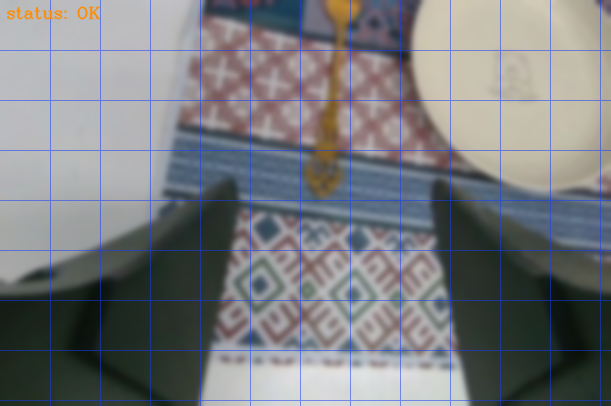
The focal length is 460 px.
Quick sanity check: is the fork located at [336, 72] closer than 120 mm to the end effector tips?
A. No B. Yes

A.

